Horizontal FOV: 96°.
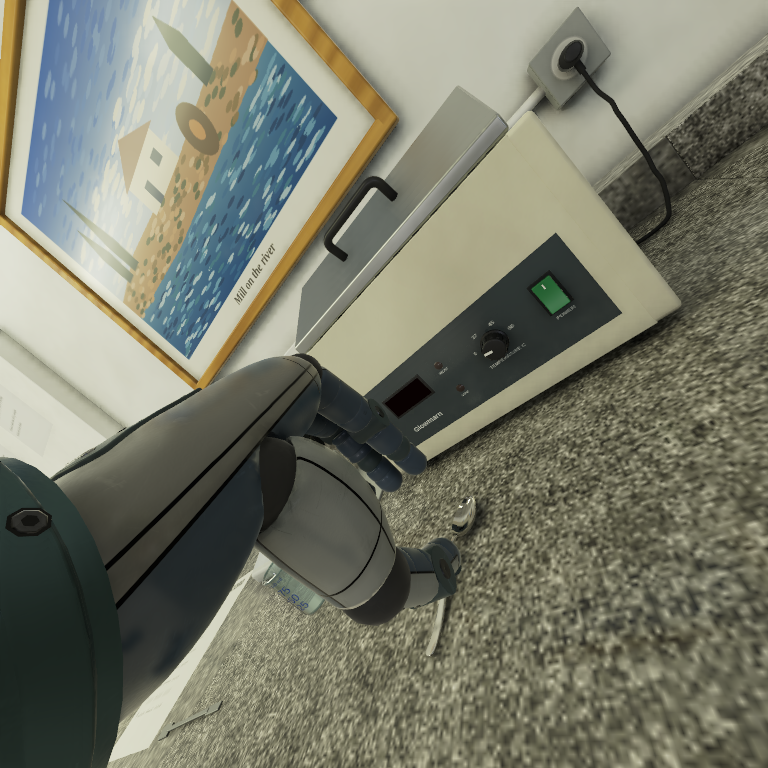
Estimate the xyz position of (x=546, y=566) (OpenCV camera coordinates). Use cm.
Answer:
(11.3, 12.7, 24.1)

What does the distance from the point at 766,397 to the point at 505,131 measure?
285mm

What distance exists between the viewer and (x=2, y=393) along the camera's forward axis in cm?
136.5

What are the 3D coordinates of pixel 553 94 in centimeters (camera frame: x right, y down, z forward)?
(27.4, -46.7, 55.8)

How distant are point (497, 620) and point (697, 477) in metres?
0.157

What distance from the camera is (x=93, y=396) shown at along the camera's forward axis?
1.350m

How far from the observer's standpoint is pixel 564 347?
1.161 ft

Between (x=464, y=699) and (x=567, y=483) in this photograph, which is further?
(x=567, y=483)

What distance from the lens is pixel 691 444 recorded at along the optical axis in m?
0.226

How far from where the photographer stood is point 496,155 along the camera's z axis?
0.294m

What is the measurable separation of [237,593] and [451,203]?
827 mm

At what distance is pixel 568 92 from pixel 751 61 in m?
0.216

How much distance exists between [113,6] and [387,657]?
3.896 ft

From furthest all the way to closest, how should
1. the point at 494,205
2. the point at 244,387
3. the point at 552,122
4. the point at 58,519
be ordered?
the point at 552,122 > the point at 494,205 > the point at 244,387 > the point at 58,519

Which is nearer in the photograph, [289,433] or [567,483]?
[289,433]

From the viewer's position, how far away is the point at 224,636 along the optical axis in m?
0.608

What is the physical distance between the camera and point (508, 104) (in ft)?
1.998

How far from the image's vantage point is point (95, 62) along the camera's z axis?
29.40 inches

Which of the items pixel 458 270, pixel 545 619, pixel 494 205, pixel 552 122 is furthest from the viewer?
pixel 552 122

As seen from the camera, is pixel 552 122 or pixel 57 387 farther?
pixel 57 387

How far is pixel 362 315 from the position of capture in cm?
39.8

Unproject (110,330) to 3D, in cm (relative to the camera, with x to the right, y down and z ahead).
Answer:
(-90.8, -17.8, 114.8)

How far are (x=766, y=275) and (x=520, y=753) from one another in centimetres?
38.3
